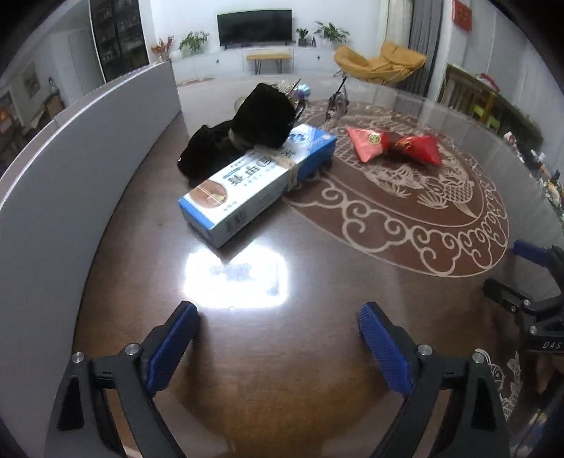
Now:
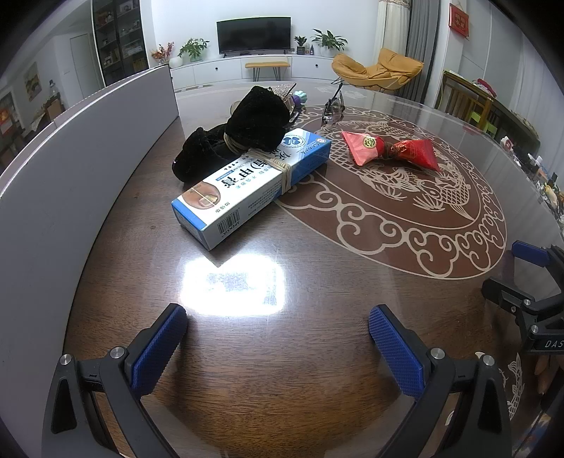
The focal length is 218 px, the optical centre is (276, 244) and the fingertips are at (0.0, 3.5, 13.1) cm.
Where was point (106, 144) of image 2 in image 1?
[112, 141]
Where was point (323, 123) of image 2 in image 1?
[327, 118]
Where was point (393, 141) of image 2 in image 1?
[398, 137]
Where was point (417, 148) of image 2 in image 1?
[421, 144]
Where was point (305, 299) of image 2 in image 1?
[311, 297]
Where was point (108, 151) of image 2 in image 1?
[112, 148]
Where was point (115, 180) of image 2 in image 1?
[119, 177]
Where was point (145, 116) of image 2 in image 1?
[149, 112]
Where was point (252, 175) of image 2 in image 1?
[258, 173]
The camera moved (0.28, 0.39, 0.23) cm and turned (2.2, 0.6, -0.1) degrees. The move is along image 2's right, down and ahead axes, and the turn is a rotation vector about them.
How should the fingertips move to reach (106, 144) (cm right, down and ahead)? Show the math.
Match in image 1: (112, 141)
Lens distortion: too large to triangulate
Depth ≈ 13.9 cm
Right of the camera ≈ -15.6 cm
Down from the camera ≈ -9.2 cm
Offset = (right, down, depth) − fingertips = (-15.6, -9.2, 13.9) − (0.0, 3.5, 13.1) = (-15.6, -12.7, 0.8) cm
Would the fingertips close on that exact spot? no
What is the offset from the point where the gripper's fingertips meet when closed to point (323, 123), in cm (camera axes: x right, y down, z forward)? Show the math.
Match in image 1: (327, 118)
Lens distortion: too large to triangulate
Depth ≈ 23.0 cm
Right of the camera ≈ 5.7 cm
Down from the camera ≈ -14.6 cm
Offset = (right, down, depth) − fingertips = (5.7, -14.6, 23.0) − (0.0, 3.5, 13.1) = (5.7, -18.1, 9.9) cm
Would the fingertips close on that exact spot? no
